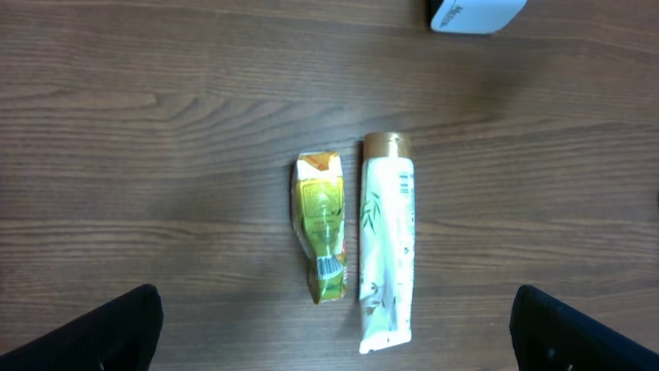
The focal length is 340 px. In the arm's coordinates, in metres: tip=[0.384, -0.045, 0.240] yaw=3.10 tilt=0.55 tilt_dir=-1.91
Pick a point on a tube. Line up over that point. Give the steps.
Tube: pixel (387, 170)
Spot straight below the gripper: (288, 236)
Offset right in the picture: about 0.086 m
Offset up in the picture: about 0.064 m
Picture right, in the arm's axes = (cos(yaw), sin(yaw)) = (cos(3.10), sin(3.10)) = (-0.999, 0.042)
Picture up, in the arm's axes = (-sin(yaw), cos(yaw)) = (-0.042, -0.999)
Move = offset right * picture right + offset up * picture up = 0.086 * (-0.999, 0.042) + 0.064 * (-0.042, -0.999) = (-0.089, -0.060) m
Goal = tip + move = (0.384, -0.045) + (-0.089, -0.060) = (0.295, -0.105) m
Distance to move = sqrt((-0.089)^2 + (-0.060)^2) = 0.107 m
Lined up already (within 0.02 m)? 0.107 >= 0.02, so no
